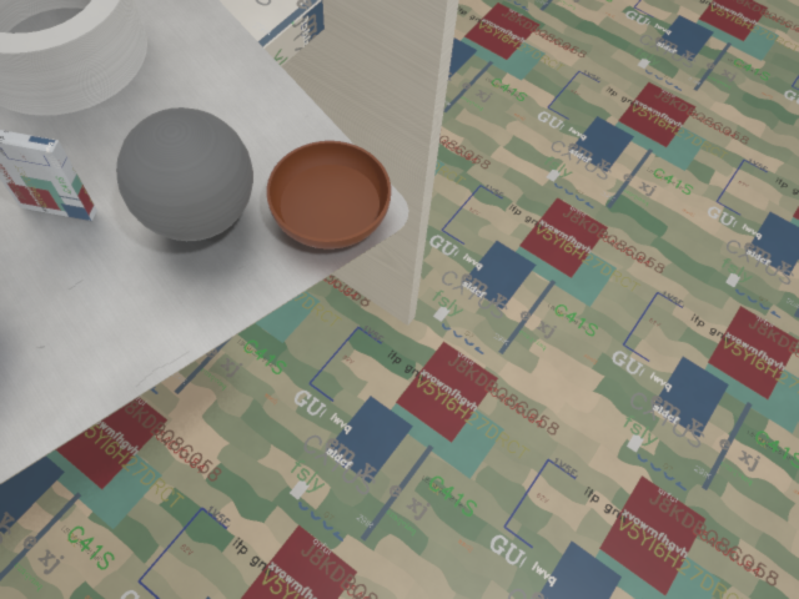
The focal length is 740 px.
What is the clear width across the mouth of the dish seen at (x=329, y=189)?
6 centimetres
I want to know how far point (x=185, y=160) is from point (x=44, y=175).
8 centimetres
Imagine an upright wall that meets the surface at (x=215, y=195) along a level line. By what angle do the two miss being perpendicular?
65°
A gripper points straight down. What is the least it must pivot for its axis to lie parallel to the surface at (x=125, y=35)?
0°
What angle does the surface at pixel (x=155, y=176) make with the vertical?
51°
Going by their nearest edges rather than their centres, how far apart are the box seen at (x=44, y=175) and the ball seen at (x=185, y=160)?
2 centimetres
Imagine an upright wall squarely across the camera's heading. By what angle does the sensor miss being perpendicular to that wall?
28°
